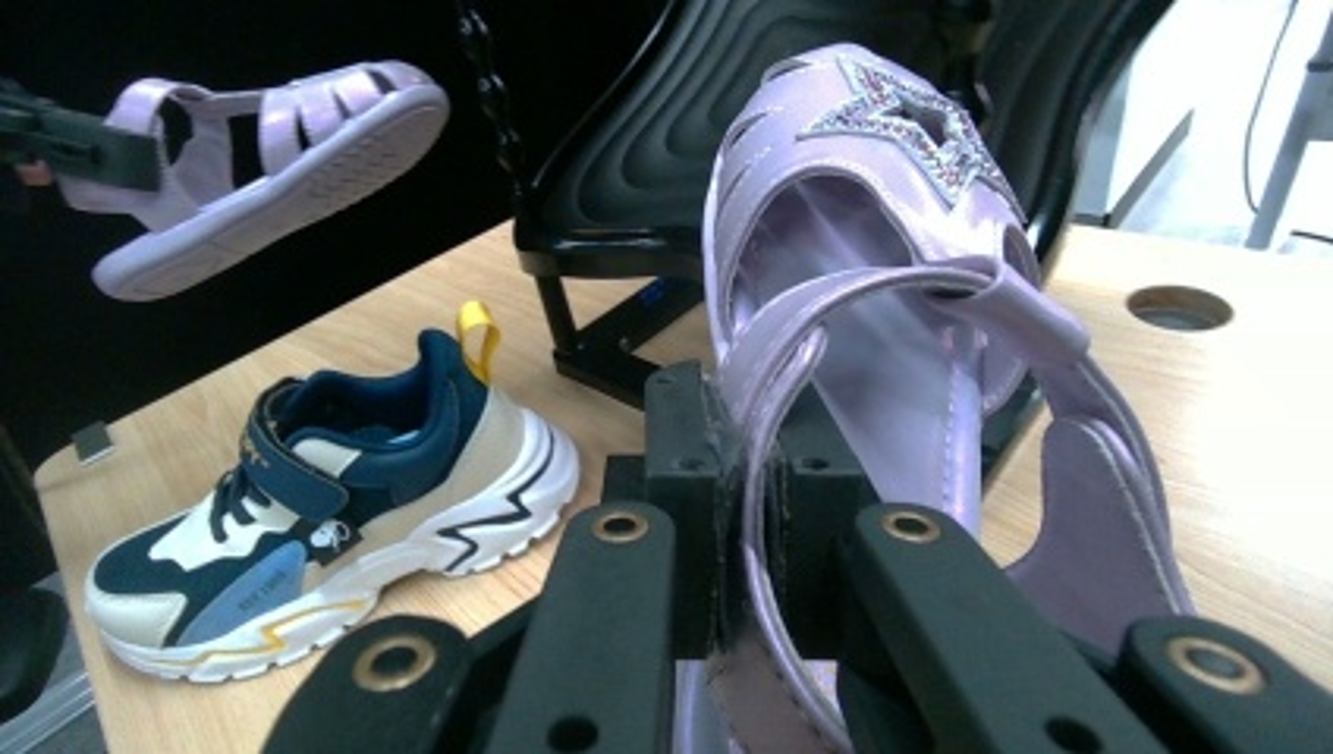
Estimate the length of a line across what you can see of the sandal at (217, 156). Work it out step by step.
True span ≈ 14.3 cm
Edge pixels: (107, 212), (405, 63)
Span in the image = √((405 − 107)² + (212 − 63)²) = 333 px
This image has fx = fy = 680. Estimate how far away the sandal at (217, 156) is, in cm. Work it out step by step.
Depth = focal length × true span ÷ span in the image = 680 × 14.3 ÷ 333 = 29.2 cm
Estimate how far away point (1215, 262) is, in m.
0.411
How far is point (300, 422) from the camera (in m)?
0.309
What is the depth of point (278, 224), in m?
0.307
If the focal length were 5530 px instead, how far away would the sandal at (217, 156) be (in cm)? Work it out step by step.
Depth = focal length × true span ÷ span in the image = 5530 × 14.3 ÷ 333 = 237.5 cm
